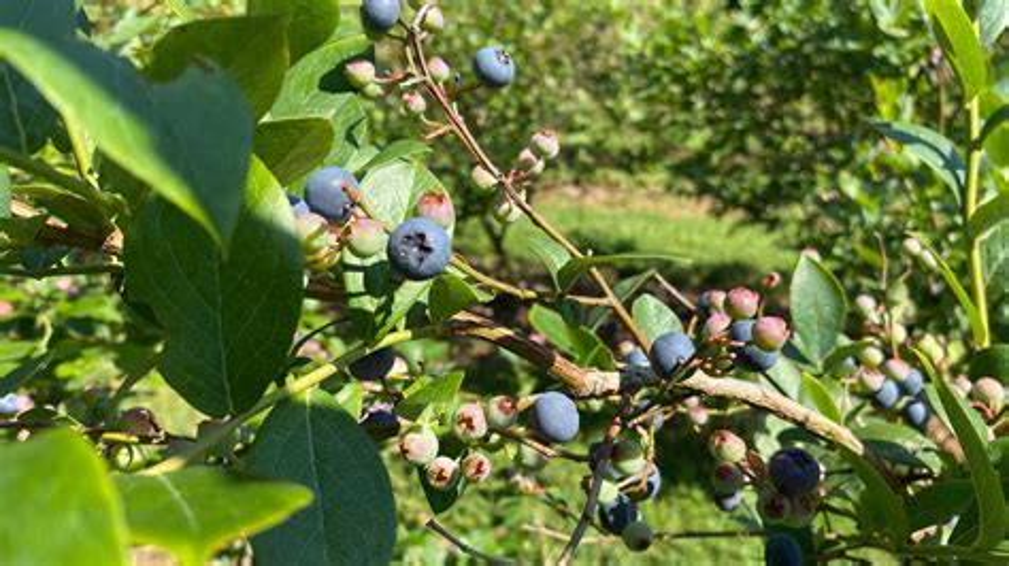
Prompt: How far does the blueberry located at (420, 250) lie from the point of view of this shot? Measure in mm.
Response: 398 millimeters

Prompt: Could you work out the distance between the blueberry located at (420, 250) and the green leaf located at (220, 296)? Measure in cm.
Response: 5.1 centimeters

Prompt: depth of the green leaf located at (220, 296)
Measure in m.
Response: 0.373 meters

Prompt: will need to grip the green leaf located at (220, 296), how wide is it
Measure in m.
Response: 0.038 meters

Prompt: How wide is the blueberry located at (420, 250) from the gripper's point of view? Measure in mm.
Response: 15 millimeters

